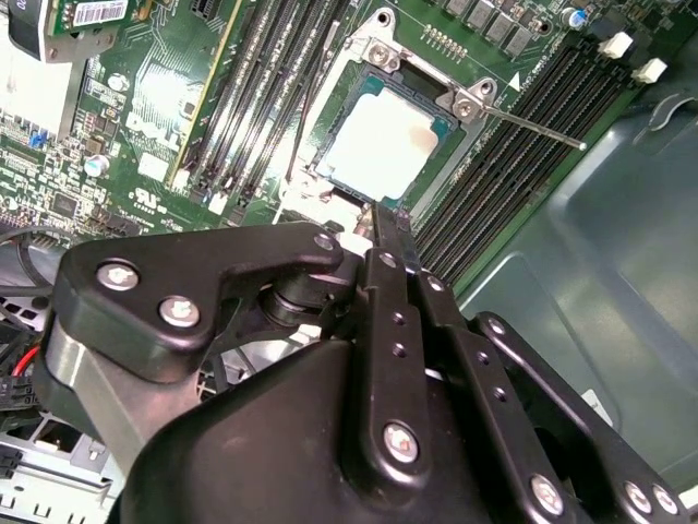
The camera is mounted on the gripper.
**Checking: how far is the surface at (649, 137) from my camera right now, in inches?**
approximately 7.4in

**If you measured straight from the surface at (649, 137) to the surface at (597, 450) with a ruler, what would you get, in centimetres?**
approximately 15.9cm

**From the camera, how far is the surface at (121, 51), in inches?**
approximately 7.5in

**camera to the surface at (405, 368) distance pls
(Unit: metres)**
approximately 0.078m

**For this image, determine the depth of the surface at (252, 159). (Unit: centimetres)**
approximately 21.4cm

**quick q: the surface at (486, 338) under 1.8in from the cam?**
no

